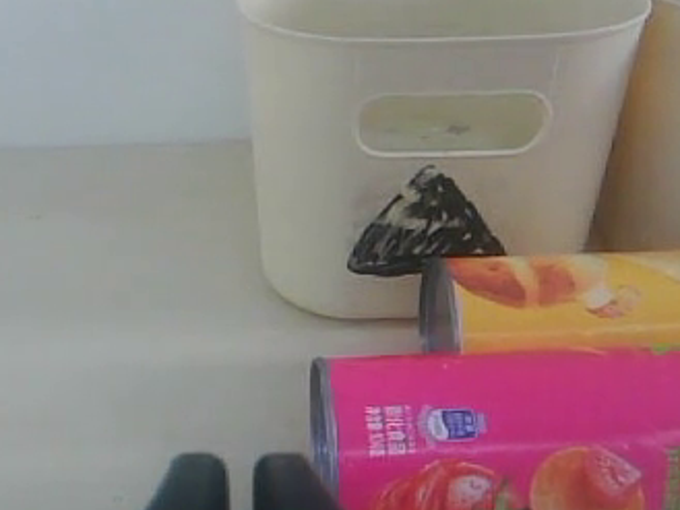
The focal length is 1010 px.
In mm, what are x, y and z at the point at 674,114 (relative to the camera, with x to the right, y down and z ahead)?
(149, -63, 478)

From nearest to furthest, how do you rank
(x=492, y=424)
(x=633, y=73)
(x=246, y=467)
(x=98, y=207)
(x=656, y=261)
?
1. (x=246, y=467)
2. (x=492, y=424)
3. (x=656, y=261)
4. (x=633, y=73)
5. (x=98, y=207)

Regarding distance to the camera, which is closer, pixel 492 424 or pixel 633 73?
pixel 492 424

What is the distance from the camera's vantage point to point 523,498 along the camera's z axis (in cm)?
34.0

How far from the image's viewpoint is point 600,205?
1.800 feet

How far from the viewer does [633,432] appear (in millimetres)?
343

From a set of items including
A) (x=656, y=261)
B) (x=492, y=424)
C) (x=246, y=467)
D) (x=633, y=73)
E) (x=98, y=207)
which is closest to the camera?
(x=246, y=467)

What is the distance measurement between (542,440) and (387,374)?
5.4cm

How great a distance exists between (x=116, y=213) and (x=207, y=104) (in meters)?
0.121

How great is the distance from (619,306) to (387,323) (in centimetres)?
13.5

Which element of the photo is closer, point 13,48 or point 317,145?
point 317,145

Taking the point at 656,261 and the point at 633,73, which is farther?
the point at 633,73

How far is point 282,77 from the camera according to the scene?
0.436m

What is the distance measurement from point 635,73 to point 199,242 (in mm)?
245

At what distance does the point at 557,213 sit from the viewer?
479mm

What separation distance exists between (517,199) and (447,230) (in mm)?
33

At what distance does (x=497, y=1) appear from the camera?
63.9 cm

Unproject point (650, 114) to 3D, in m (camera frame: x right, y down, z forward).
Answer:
(0.142, -0.065, 0.493)

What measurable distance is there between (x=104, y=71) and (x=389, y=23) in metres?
0.189

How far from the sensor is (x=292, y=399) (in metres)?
0.452

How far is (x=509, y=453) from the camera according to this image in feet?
1.105

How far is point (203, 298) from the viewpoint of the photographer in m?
0.525

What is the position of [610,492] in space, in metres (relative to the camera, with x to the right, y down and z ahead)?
(0.088, 0.078, 0.343)
